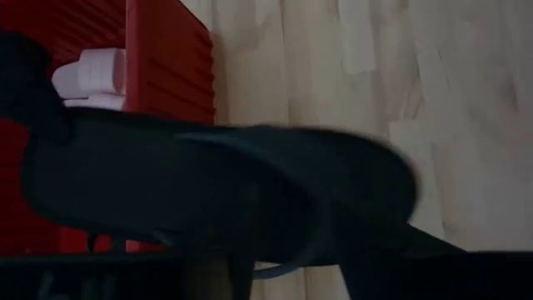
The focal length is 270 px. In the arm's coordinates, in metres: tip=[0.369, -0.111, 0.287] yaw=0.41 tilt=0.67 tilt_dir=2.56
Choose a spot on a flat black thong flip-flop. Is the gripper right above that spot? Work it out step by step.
Flat black thong flip-flop: pixel (217, 192)
Going straight down, the gripper lands at: (361, 205)
Error right in the picture ≈ -0.069 m
Error up in the picture ≈ 0.007 m
Picture right, in the arm's axes = (cos(yaw), sin(yaw)) = (cos(0.41), sin(0.41)) = (0.917, 0.399)
Picture up, in the arm's axes = (-sin(yaw), cos(yaw)) = (-0.399, 0.917)
Move = error right × picture right + error up × picture up = -0.069 × (0.917, 0.399) + 0.007 × (-0.399, 0.917) = (-0.066, -0.021) m
Goal = tip + move = (0.369, -0.111) + (-0.066, -0.021) = (0.303, -0.132) m
Length of the move = √((-0.066)² + (-0.021)²) = 0.069 m
Lined up (within 0.02 m)? 0.069 ≥ 0.02, so no
